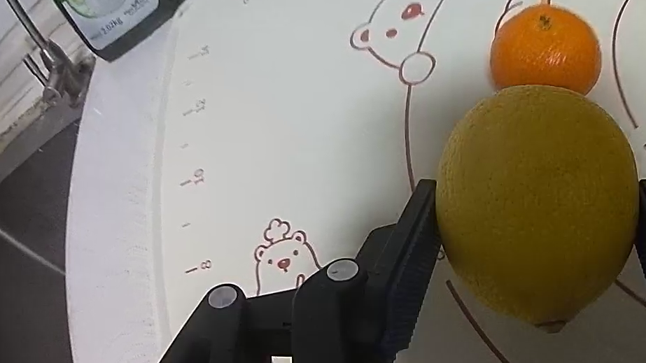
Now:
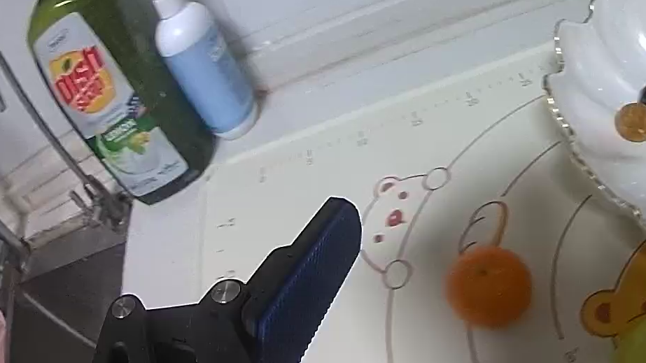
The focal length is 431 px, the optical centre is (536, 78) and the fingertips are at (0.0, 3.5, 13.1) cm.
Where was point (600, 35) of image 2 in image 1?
out of view
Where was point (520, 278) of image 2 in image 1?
[588, 40]
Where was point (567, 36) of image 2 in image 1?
out of view
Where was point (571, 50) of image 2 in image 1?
out of view
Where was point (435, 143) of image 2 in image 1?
out of view
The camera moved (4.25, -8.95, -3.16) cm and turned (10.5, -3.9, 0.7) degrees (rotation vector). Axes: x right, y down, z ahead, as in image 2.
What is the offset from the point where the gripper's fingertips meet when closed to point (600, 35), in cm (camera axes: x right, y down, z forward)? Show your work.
In image 1: out of view, so can't triangulate
Depth by eye ≈ 33.3 cm
Right of the camera = (x - centre x) × depth / focal length = (600 - 536) × 33.3 / 431 = 4.9 cm
Down from the camera = (y - centre y) × depth / focal length = (35 - 78) × 33.3 / 431 = -3.3 cm
Offset = (right, down, depth) - fingertips = (4.9, -3.3, 33.3) - (0.0, 3.5, 13.1) = (4.9, -6.8, 20.2) cm
Is that point where the fingertips would close? no
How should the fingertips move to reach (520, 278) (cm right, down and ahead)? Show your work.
In image 1: (588, 40)
Lens distortion: too large to triangulate
Depth by eye ≈ 20.8 cm
Right of the camera ≈ -0.8 cm
Down from the camera ≈ 10.4 cm
Offset = (right, down, depth) - fingertips = (-0.8, 10.4, 20.8) - (0.0, 3.5, 13.1) = (-0.8, 6.9, 7.7) cm
Is that point where the fingertips would close? no
